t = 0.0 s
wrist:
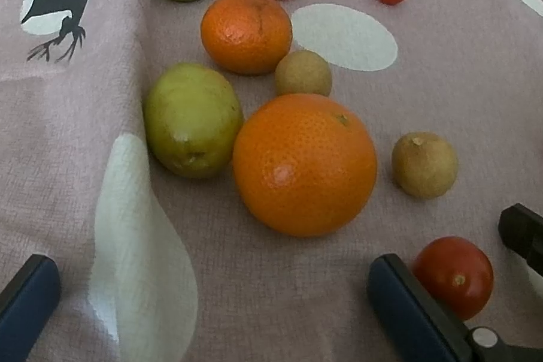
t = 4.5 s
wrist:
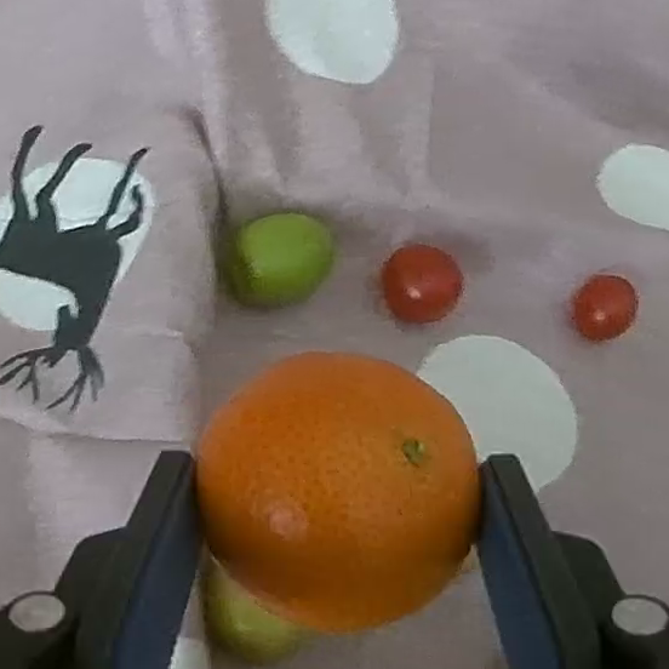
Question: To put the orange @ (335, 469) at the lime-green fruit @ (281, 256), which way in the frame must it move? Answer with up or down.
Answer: up

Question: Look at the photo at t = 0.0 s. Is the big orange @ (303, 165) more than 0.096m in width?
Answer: no

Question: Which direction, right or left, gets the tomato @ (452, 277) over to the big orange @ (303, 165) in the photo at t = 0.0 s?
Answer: left

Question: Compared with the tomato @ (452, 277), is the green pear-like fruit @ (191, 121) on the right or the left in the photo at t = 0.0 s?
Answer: left

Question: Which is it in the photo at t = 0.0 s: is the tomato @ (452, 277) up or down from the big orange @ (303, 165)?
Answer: down

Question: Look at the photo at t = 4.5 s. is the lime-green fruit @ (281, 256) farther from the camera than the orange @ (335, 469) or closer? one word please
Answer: farther

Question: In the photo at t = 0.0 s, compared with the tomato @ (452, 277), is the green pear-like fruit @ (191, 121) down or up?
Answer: up

